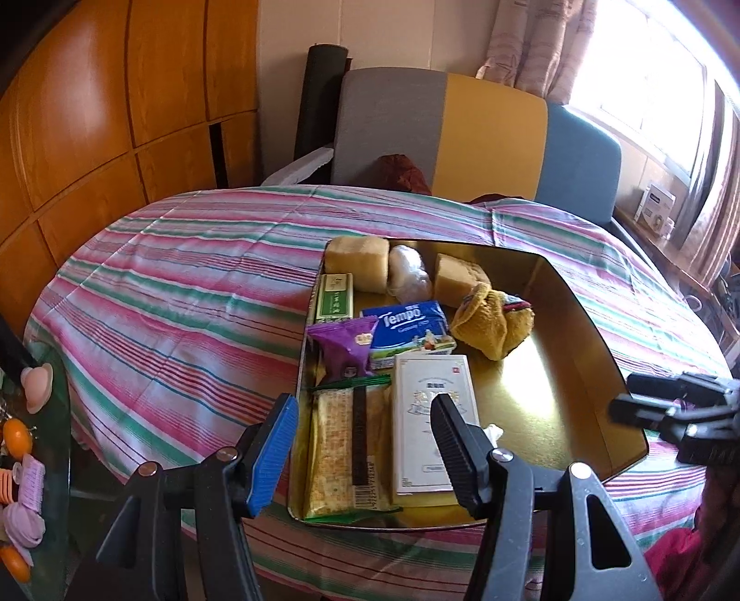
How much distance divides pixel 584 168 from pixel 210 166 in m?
1.433

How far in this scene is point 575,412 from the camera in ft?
0.684

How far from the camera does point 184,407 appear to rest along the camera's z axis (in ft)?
0.669

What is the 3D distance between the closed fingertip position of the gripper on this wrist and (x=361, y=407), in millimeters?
60

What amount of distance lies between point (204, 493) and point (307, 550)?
13.4cm

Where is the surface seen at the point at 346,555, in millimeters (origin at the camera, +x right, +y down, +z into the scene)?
(-11, 152, 139)

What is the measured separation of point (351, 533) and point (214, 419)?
5.43 inches

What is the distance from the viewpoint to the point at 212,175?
927mm

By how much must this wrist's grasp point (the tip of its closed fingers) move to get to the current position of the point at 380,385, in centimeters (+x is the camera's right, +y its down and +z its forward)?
(1.2, 1.0, 6.9)

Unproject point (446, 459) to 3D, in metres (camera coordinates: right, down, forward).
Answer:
(0.029, 0.049, 0.090)

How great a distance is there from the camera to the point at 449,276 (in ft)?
0.882

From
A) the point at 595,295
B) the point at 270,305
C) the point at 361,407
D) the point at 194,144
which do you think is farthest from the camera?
the point at 194,144

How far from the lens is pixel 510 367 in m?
0.248

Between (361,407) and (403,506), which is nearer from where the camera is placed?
(403,506)

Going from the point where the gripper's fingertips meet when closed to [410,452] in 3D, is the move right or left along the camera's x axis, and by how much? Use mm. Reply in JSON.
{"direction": "right", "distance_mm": 25}

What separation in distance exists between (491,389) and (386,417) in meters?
0.113

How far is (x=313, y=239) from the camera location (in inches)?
15.61

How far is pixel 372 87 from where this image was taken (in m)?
0.759

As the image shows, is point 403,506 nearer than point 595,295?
Yes

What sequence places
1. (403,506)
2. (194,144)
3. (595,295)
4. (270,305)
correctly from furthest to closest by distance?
1. (194,144)
2. (595,295)
3. (270,305)
4. (403,506)

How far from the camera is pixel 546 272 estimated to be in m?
0.294

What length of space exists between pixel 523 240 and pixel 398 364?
404 millimetres

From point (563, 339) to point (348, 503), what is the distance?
0.277 metres

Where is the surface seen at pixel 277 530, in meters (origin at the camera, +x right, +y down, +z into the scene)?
(-0.058, 0.141, 0.148)

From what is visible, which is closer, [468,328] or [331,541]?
[331,541]

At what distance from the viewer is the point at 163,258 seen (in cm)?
36.8

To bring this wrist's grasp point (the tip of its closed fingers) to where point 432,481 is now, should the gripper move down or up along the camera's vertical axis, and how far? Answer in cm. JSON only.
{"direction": "down", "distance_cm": 4.9}
